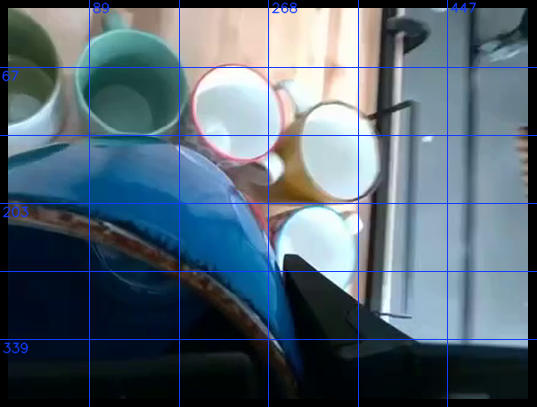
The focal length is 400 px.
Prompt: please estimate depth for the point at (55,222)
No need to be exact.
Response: Around 58 millimeters.

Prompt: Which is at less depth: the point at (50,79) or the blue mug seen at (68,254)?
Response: The blue mug seen at (68,254) is the nearer one.

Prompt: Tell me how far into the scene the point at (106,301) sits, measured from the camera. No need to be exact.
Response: 138 millimeters from the camera.

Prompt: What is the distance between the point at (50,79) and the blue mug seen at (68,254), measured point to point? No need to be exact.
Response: Roughly 276 millimeters.

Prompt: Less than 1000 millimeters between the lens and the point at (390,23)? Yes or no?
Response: Yes.

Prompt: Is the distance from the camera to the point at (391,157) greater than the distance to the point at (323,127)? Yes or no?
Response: Yes.

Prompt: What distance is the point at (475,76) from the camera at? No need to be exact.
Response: About 2198 millimeters from the camera.

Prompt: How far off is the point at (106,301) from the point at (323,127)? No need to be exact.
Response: Roughly 276 millimeters.

